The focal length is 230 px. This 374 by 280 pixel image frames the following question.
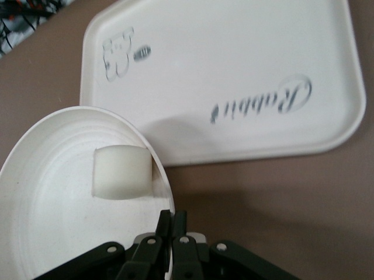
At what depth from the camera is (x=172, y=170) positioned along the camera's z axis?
230 mm

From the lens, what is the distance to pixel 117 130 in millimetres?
199

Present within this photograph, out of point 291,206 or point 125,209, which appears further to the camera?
point 125,209

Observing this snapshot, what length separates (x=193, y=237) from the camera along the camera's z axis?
0.123 meters

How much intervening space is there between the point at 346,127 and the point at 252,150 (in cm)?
6.7

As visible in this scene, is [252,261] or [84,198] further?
[84,198]

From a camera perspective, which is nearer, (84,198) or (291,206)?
(291,206)

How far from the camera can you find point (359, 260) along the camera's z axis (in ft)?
0.479

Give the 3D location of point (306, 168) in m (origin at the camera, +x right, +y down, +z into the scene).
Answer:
(0.089, 0.021, 0.169)

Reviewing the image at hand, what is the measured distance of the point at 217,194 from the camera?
0.201 meters

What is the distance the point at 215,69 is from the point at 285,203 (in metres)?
0.134

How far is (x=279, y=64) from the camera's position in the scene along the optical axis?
18.6cm

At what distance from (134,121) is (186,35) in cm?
11.1

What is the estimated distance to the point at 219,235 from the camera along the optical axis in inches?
7.68

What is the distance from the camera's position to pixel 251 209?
0.184m

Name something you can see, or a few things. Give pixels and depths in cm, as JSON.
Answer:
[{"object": "plate", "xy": [52, 222], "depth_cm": 22.4}]

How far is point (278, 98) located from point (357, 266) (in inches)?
5.00

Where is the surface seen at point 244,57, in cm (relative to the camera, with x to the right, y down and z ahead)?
(5.1, -7.5, 20.3)
